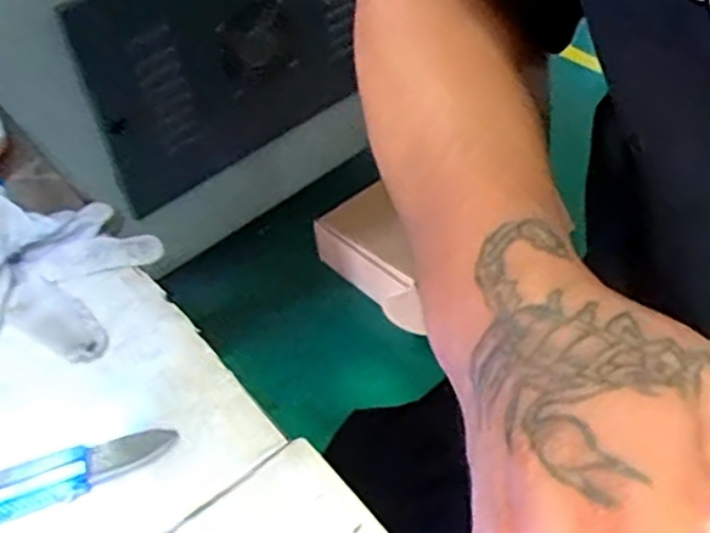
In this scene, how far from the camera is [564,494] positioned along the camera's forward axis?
0.192 m

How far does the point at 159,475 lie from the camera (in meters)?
0.357

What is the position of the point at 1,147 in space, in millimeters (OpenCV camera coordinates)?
(-248, -83, 543)

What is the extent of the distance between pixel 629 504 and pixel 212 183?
3.963ft

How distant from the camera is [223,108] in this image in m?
1.263

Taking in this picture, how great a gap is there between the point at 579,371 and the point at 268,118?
1.192 m

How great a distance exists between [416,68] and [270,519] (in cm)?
20.3

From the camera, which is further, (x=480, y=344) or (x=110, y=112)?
(x=110, y=112)

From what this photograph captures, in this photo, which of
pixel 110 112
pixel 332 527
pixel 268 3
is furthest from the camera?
pixel 268 3

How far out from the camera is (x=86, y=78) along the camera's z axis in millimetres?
1022

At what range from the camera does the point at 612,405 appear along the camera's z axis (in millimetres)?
200

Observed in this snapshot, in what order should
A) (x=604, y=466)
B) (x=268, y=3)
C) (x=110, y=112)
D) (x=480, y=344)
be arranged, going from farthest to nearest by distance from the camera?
(x=268, y=3), (x=110, y=112), (x=480, y=344), (x=604, y=466)

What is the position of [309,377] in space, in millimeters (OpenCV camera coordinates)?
(-75, 182, 1271)

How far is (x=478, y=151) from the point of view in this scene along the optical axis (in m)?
0.281

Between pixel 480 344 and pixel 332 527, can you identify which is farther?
pixel 332 527

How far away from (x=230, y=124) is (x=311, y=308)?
35.5cm

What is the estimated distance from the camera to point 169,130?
121.3 centimetres

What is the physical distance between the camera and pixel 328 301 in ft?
4.641

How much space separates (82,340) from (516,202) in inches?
10.13

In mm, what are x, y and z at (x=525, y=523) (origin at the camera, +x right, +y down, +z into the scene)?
(44, 66, 199)

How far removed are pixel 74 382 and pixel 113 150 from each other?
82.5 cm

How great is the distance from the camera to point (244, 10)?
1185 millimetres

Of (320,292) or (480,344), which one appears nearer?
(480,344)
